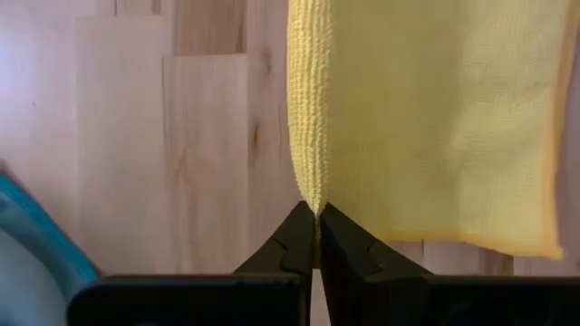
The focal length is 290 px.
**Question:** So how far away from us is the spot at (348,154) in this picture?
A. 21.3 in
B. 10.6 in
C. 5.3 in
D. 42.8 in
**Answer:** C.

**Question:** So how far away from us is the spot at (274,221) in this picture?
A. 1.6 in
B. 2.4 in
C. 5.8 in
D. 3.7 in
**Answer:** C.

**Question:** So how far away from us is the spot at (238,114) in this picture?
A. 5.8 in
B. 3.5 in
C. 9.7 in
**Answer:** A.

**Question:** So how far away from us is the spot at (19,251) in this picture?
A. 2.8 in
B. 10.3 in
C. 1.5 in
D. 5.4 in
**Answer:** D.

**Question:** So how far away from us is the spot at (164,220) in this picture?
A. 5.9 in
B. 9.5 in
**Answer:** A.

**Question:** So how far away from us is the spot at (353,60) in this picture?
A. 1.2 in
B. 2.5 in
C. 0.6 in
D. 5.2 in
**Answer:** D.

